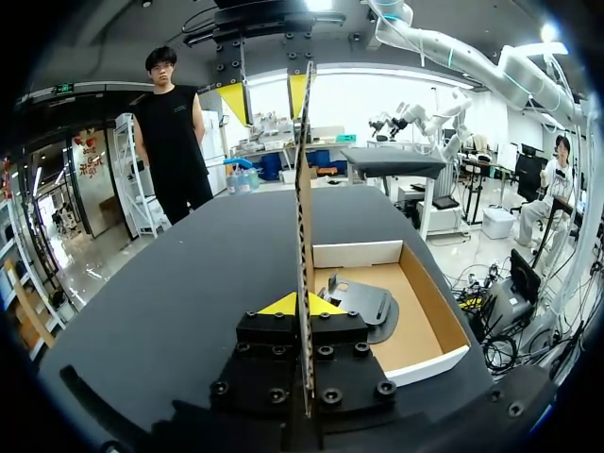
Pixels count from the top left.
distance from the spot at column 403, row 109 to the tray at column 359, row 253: 7 ft.
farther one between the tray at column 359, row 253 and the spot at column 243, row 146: The spot at column 243, row 146.
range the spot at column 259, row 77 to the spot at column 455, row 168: 15 ft.
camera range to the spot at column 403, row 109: 6 ft.
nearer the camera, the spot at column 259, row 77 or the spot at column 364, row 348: The spot at column 364, row 348.
